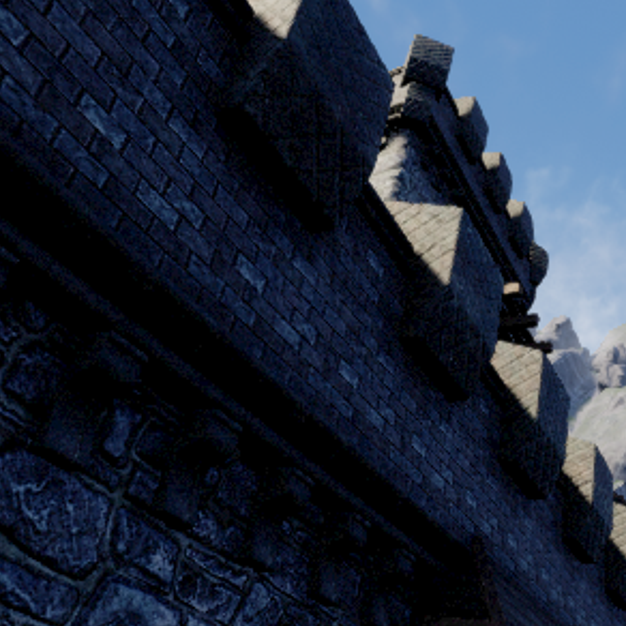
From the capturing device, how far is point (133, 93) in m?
4.99

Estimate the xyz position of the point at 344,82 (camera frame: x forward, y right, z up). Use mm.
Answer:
(6251, 304, 1907)

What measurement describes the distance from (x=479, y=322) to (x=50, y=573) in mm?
5398

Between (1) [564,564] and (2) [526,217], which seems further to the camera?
(2) [526,217]

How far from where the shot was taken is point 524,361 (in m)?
9.95

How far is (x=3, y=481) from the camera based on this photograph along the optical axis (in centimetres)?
408

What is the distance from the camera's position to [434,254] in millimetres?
7865

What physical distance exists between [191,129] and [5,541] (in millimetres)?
3110

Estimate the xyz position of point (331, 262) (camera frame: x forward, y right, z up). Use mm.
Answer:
(6585, 201, 432)

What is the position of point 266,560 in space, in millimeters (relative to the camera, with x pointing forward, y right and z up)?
(5476, -372, -2056)

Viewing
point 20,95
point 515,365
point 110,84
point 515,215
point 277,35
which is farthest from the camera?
point 515,215

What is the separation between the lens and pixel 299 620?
19.1 feet

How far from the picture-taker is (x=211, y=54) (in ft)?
18.8

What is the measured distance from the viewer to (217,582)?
17.1 feet

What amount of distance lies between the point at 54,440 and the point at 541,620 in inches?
304

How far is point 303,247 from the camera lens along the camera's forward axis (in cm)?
626

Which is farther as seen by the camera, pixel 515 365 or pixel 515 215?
pixel 515 215

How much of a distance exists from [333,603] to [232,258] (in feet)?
10.7

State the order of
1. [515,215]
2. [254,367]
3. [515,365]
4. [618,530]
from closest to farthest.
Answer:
[254,367]
[515,365]
[618,530]
[515,215]

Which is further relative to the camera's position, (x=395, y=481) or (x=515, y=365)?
(x=515, y=365)

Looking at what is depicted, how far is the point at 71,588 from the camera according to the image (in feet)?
14.0

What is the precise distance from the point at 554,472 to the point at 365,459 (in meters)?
4.77

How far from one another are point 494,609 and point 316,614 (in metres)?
2.06
